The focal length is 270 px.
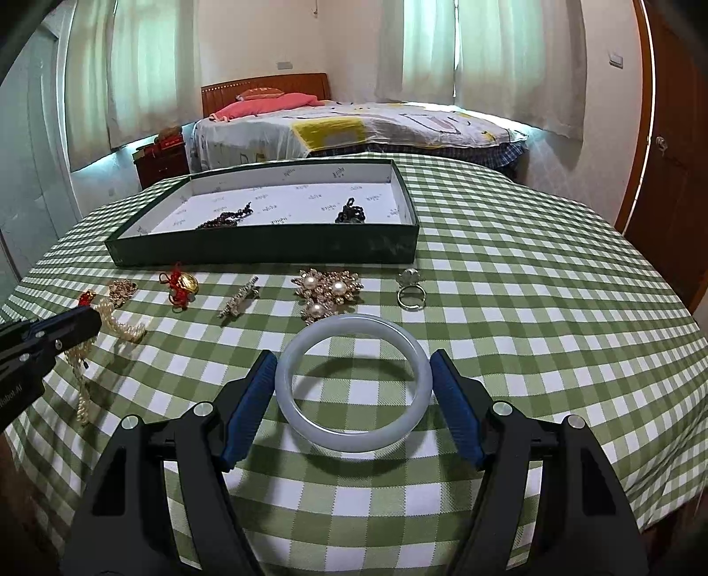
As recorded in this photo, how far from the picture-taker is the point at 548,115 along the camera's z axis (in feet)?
3.359

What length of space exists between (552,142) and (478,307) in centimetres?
168.5

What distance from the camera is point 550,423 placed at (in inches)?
2.53

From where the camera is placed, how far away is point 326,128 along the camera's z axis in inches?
25.13

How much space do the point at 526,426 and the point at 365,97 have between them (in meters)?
2.767

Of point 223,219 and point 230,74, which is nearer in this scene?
point 223,219

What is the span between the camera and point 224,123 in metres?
1.286

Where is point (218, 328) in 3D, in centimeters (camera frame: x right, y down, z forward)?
(-9.1, 2.9, 16.6)

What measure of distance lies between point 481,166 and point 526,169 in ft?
3.948

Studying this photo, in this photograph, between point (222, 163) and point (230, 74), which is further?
point (230, 74)

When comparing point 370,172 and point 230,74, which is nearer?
point 370,172

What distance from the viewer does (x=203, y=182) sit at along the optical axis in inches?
14.78

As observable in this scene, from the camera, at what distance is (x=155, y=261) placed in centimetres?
22.4

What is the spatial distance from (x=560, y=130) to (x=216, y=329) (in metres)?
1.743

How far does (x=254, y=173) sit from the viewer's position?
0.371 m

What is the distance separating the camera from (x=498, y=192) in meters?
0.380

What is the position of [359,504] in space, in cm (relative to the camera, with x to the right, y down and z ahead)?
(0.2, 9.0, 8.6)

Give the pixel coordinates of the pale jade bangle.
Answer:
(354,386)
